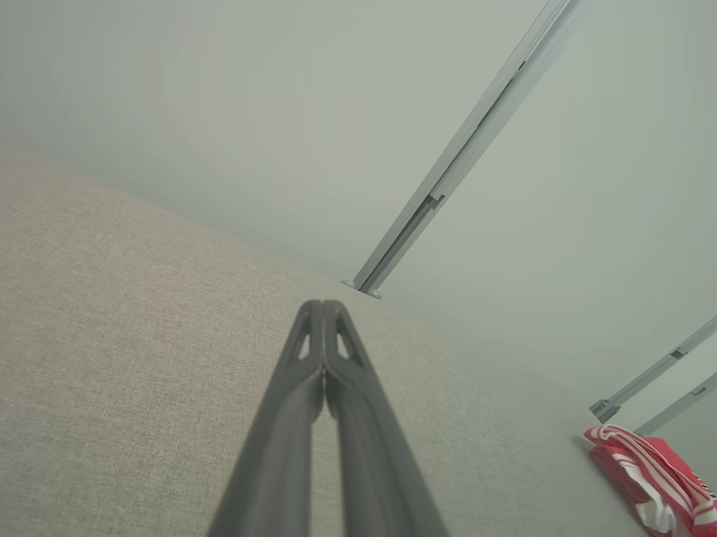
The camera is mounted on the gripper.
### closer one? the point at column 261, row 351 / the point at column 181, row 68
the point at column 261, row 351

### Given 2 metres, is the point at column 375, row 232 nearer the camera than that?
yes

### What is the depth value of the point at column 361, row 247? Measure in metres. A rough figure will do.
0.81 metres

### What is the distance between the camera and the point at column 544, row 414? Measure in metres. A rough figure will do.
0.53 metres

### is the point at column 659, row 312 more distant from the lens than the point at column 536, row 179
yes

